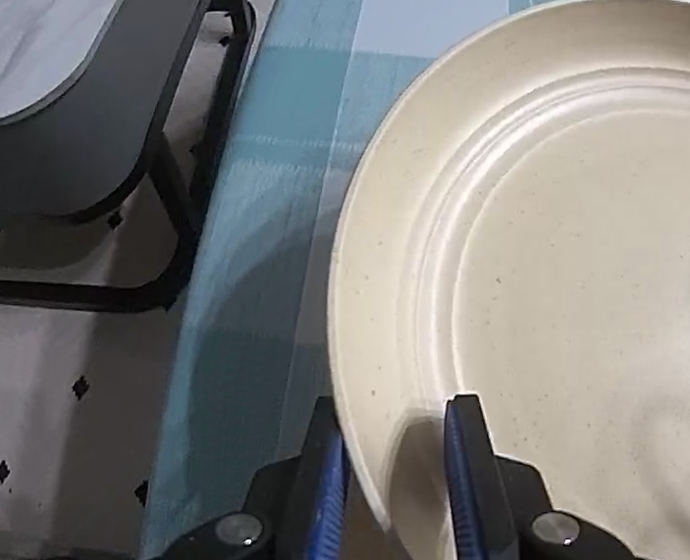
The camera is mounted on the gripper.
Determine the distance from the surface at (506, 88) to the surface at (13, 127). -> roughly 38.3 centimetres
Figure out the depth difference between the surface at (13, 127) and the closer surface at (618, 331) -> About 25.3 centimetres further away.
Give me the range from the camera to the surface at (560, 263). -> 14.7 centimetres from the camera.
What is the depth value of the surface at (79, 179)? -> Around 47.4 centimetres.
Guess how far the surface at (325, 36) is from the lens. -> Approximately 27.4 centimetres.
how far away is the surface at (80, 13) from the camera in this shot -> Maybe 43.4 centimetres.
